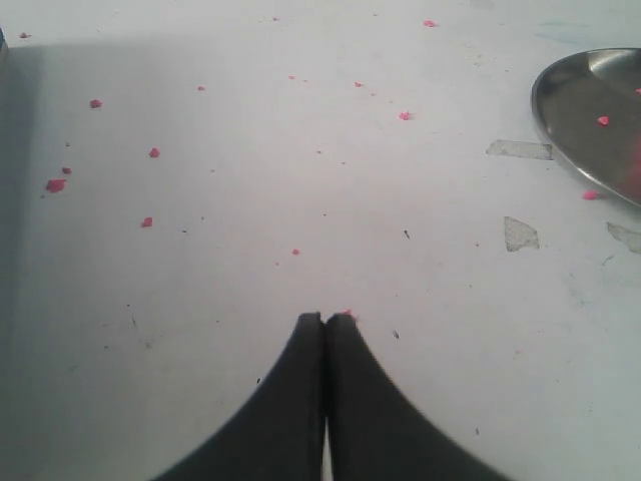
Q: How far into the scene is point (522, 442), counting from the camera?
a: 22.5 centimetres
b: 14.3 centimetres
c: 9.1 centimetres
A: a: 22.5 centimetres
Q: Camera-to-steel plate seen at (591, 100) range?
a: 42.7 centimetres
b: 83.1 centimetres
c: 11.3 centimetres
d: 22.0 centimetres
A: a: 42.7 centimetres
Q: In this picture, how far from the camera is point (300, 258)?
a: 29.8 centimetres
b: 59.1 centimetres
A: a: 29.8 centimetres
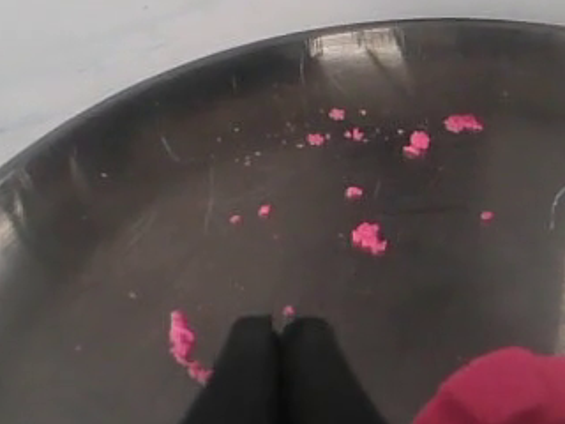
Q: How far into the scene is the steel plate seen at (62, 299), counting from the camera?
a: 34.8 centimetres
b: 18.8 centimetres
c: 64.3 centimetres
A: b: 18.8 centimetres
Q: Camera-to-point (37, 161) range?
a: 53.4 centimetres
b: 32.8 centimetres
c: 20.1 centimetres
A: c: 20.1 centimetres
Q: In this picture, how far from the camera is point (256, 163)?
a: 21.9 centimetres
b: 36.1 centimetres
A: a: 21.9 centimetres
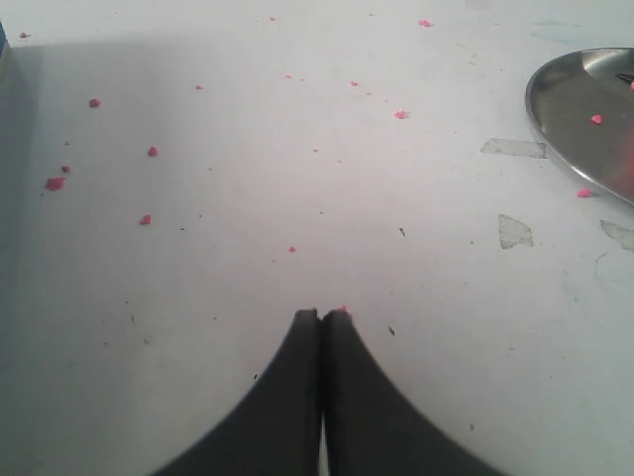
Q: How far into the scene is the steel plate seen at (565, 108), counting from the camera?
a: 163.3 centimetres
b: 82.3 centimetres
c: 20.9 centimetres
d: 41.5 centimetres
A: d: 41.5 centimetres
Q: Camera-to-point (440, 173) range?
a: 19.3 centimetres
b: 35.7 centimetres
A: b: 35.7 centimetres
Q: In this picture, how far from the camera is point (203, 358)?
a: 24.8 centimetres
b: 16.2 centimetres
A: a: 24.8 centimetres
